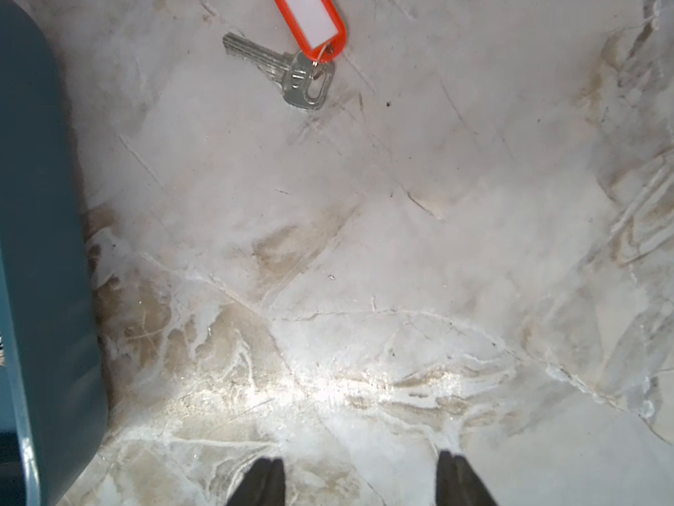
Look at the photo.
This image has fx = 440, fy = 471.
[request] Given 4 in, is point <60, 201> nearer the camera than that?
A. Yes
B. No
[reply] B. No
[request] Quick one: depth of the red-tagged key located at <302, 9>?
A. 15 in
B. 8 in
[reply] B. 8 in
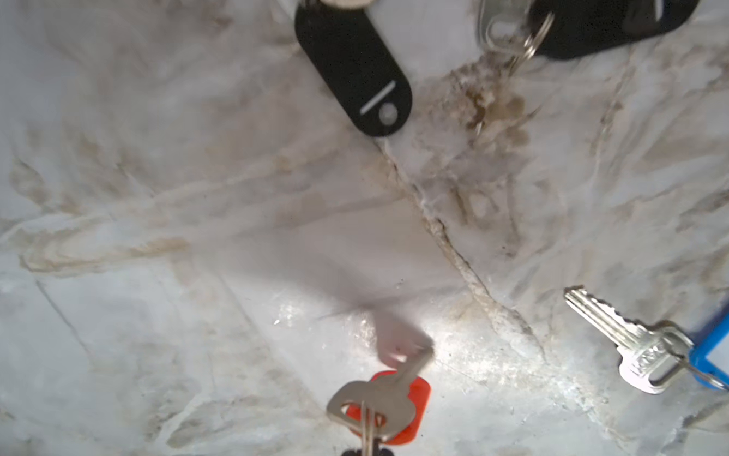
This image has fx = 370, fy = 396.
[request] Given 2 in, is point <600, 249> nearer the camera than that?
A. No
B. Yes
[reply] A. No
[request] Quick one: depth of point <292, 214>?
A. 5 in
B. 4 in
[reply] A. 5 in
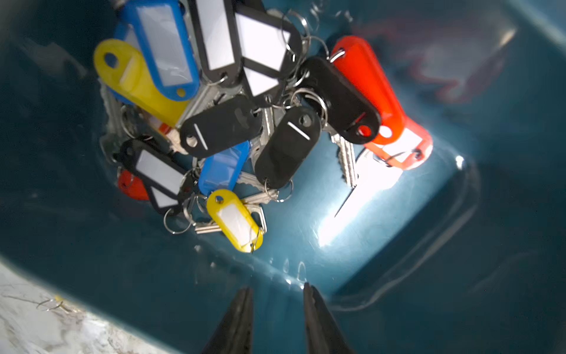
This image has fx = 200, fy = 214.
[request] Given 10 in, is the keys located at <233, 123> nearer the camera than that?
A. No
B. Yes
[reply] B. Yes
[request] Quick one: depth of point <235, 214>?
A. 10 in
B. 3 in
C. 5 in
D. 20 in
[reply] C. 5 in
